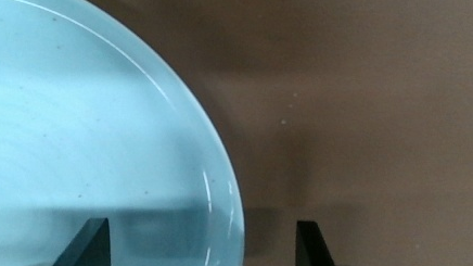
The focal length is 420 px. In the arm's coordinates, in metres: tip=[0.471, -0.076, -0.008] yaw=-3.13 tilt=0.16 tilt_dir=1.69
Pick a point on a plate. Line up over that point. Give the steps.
Plate: pixel (37, 119)
Spot straight below the gripper: (206, 239)
Error right in the image ~ -0.056 m
Error up in the image ~ 0.052 m
Image right, in the arm's axes = (cos(yaw), sin(yaw)) = (cos(-3.13), sin(-3.13)) = (-1.000, -0.012)
Image up, in the arm's axes = (-sin(yaw), cos(yaw)) = (0.012, -1.000)
Move = error right * image right + error up * image up = -0.056 * (-1.000, -0.012) + 0.052 * (0.012, -1.000) = (0.057, -0.051) m
Target = tip + move = (0.471, -0.076) + (0.057, -0.051) = (0.528, -0.127) m
Distance to move = sqrt(0.057**2 + (-0.051)**2) = 0.076 m
Lined up before the move (within 0.02 m)? 0.076 >= 0.02, so no
